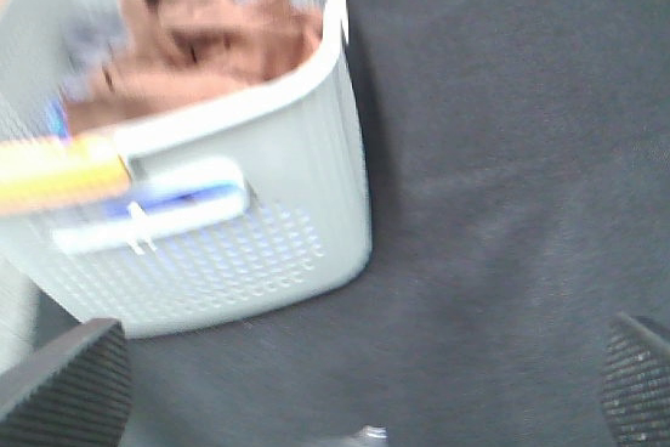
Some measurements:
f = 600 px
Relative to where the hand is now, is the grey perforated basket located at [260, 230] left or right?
Left.
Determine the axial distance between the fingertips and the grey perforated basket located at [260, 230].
238 mm.
